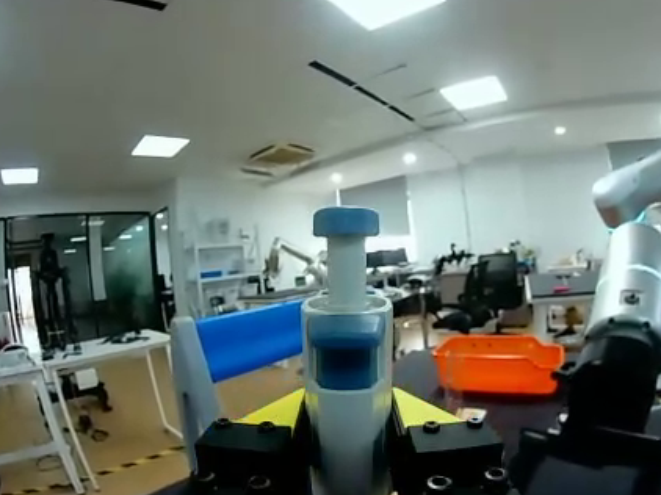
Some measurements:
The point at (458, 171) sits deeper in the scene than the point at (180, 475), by 3.93 meters.
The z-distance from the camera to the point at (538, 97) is 2.90 meters.
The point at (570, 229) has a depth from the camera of 4.15 meters.
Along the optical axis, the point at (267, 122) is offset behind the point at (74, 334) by 1.18 meters.
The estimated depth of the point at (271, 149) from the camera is 4.29 meters.
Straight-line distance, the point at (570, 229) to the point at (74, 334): 6.39 meters.
